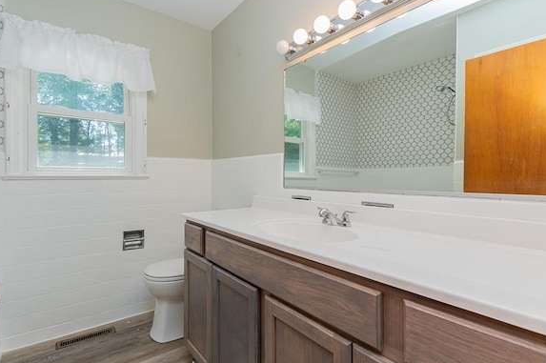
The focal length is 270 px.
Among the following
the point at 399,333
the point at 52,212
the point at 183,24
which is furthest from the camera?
the point at 183,24

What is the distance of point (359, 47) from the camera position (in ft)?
4.46

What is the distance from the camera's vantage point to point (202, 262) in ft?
4.48

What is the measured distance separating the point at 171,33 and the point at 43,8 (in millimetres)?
865

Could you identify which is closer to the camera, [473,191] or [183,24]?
[473,191]

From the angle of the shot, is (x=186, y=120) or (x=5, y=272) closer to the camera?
(x=5, y=272)

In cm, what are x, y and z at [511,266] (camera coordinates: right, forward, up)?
(58, 69, -21)

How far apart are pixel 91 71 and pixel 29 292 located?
1.52 meters

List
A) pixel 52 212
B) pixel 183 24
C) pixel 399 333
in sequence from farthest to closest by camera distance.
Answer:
pixel 183 24, pixel 52 212, pixel 399 333

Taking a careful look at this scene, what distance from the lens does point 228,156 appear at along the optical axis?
2.28 m

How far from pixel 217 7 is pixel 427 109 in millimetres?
1827

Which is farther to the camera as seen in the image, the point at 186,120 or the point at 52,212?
the point at 186,120

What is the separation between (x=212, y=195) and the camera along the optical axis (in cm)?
249

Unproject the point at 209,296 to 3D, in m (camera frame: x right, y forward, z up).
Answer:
(-0.31, 1.31, -0.56)

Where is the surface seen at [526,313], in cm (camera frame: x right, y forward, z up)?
(40, 46, -21)

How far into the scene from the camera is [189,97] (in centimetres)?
238

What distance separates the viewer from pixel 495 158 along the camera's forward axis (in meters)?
0.96

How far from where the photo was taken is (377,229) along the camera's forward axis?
45.4 inches

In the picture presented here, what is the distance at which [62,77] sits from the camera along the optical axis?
71.5 inches

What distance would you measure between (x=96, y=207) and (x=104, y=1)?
1523 millimetres

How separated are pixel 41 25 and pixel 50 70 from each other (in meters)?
0.29

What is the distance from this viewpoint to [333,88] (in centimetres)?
151

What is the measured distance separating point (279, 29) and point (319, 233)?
1.35 m
